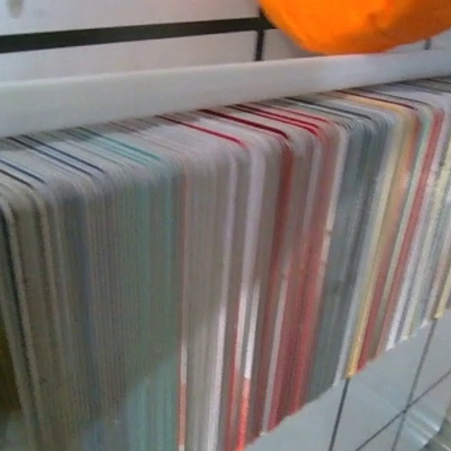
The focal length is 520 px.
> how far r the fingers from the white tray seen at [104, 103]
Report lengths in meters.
0.054 m.
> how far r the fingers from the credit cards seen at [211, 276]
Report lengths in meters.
0.021 m.
